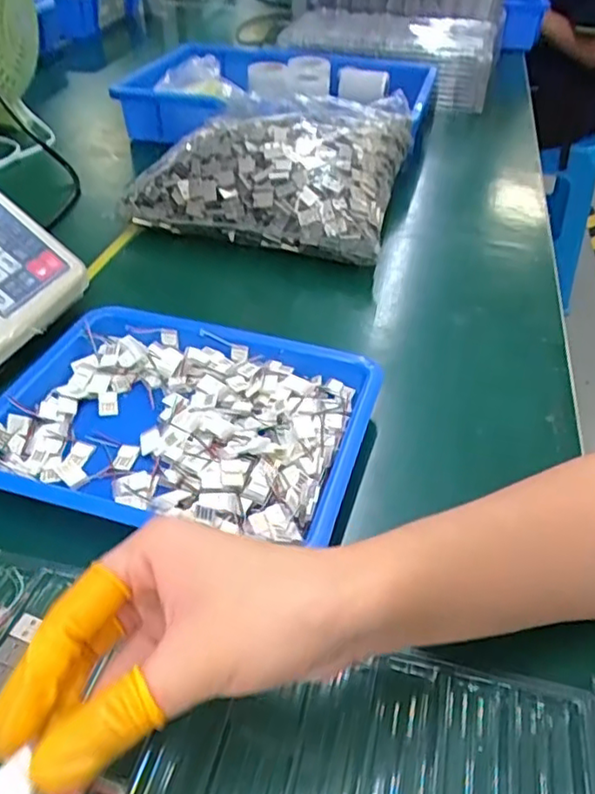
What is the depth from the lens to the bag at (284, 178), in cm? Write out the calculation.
Edge pixels: (124, 196), (381, 240)
Actual span parallel to the image plane ≈ 24.7 cm
Span in the image = √((381 − 124)² + (240 − 196)²) = 261 px
Focal length ≈ 640 px
Distance = focal length × actual span / span in the image = 640 × 24.7 / 261 = 60.6 cm
